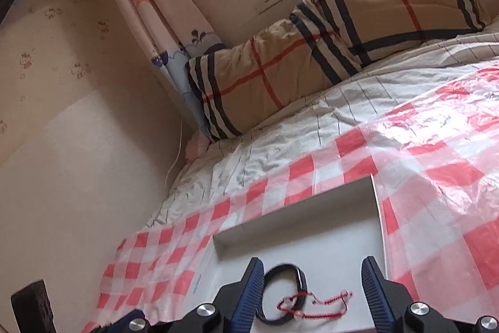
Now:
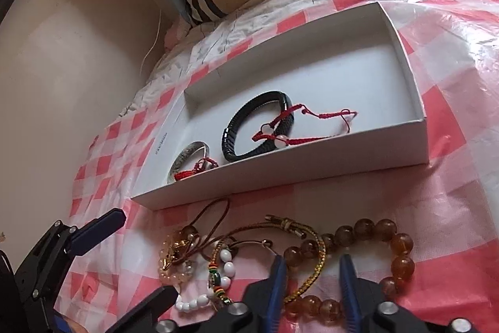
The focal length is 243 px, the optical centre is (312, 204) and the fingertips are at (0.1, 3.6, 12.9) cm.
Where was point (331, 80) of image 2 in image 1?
[334, 257]
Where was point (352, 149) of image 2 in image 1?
out of view
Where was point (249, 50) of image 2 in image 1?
[267, 212]
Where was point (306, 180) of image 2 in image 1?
out of view
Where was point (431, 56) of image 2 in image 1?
[411, 236]
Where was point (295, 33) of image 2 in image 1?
[305, 204]
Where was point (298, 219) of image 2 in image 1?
out of view
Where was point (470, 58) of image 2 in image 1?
[438, 245]
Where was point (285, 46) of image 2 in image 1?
[297, 213]
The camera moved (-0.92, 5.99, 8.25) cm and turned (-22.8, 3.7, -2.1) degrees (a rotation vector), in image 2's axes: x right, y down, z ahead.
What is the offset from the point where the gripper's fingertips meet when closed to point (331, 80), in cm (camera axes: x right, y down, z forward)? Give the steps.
In image 1: (334, 257)
Lens distortion: too large to triangulate
Depth ≈ 19.4 cm
Right of the camera ≈ 1.7 cm
Down from the camera ≈ -11.0 cm
From the fingertips = (right, down, depth) − fingertips = (1.7, -11.0, 19.4) − (0.1, 3.6, 12.9) = (1.6, -14.6, 6.5) cm
Is that point where the fingertips would close? no
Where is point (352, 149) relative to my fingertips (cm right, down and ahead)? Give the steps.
In image 1: out of view, so can't triangulate
Depth ≈ 12.3 cm
Right of the camera = (x − centre x) × depth ÷ focal length = (352 − 312) × 12.3 ÷ 243 = 2.0 cm
Down from the camera = (y − centre y) × depth ÷ focal length = (149 − 204) × 12.3 ÷ 243 = -2.8 cm
From the fingertips = (right, down, depth) − fingertips = (2.0, -2.8, 12.3) − (0.1, 3.6, 12.9) = (1.9, -6.4, -0.6) cm
Is that point where the fingertips would close? no
